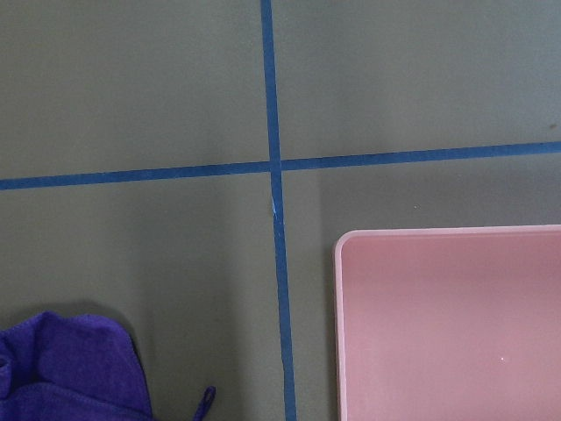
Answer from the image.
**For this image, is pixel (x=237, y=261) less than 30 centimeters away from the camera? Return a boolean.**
false

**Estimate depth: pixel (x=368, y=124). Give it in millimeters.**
about 376 millimeters

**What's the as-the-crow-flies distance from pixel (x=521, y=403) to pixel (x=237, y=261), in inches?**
about 11.2 inches

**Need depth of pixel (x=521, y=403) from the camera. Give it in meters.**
about 0.362 meters

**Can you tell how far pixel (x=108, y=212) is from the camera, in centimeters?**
about 37.9 centimeters

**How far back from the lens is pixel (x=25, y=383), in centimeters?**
about 37.3 centimeters

